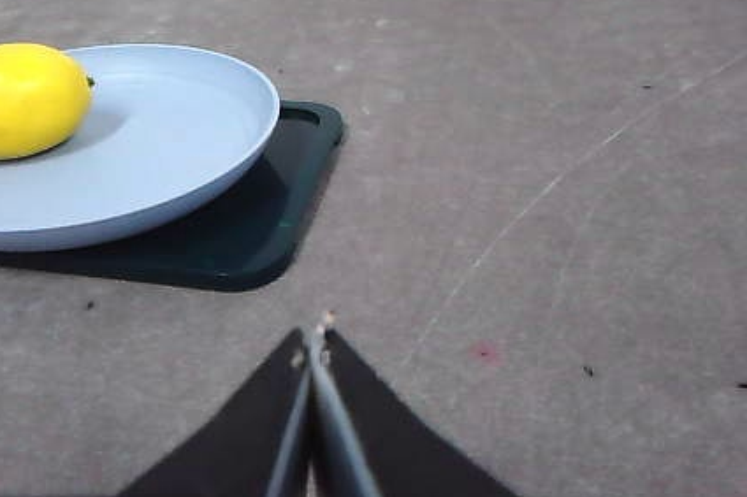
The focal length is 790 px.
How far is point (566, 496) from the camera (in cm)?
24.6
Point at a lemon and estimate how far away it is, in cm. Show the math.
Position in the image: (7, 100)
Endpoints: (8, 44), (8, 158)
Apparent size = 158 - 44 = 114 px
Physical size: about 5.7 cm
Depth = focal length * physical size / apparent size = 790 * 5.7 / 114 = 39.5 cm
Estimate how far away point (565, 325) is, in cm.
30.9
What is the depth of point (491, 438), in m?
0.265
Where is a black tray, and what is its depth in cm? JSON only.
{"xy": [234, 243], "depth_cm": 35.1}
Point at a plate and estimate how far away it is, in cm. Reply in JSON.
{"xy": [180, 120], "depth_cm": 43.9}
